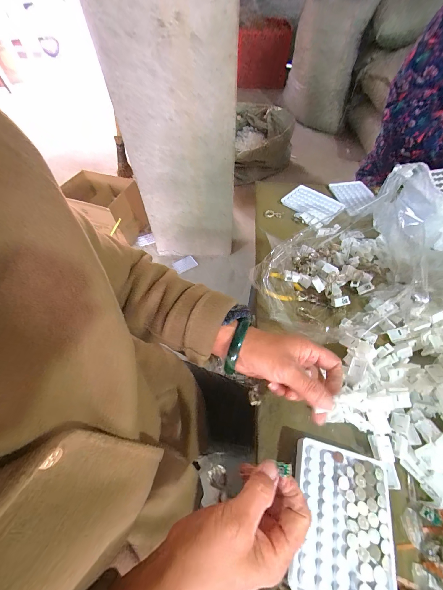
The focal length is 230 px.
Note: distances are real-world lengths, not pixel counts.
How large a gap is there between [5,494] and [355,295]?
0.48 metres

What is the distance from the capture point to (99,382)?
193 mm

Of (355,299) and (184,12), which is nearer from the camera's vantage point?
(355,299)

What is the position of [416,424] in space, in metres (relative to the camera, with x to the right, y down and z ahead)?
(0.253, 0.169, 0.304)

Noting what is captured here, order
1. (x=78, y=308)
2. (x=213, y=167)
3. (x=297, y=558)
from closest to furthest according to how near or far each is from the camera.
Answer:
1. (x=78, y=308)
2. (x=297, y=558)
3. (x=213, y=167)

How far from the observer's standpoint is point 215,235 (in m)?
1.29

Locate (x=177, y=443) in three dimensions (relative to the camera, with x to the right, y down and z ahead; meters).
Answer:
(-0.064, 0.215, 0.339)

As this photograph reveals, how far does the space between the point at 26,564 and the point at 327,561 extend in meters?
0.26

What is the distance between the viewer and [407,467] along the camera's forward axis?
0.931ft

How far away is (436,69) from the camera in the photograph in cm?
57.1

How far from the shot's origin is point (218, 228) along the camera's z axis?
125.2 centimetres

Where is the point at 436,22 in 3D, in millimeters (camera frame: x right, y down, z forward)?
(512, -651, 559)

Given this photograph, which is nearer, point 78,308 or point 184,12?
point 78,308

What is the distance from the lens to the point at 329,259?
1.461ft

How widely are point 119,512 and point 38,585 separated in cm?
5.4

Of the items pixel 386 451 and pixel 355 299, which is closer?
pixel 386 451

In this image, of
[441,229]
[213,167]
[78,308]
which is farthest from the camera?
[213,167]

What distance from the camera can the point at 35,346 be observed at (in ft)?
0.53

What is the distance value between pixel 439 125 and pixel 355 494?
85.1cm

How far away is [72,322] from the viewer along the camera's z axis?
0.18m

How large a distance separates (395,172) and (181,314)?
1.307 ft

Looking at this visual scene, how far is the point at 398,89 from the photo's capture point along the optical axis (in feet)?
2.04

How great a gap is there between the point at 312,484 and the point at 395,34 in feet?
8.51
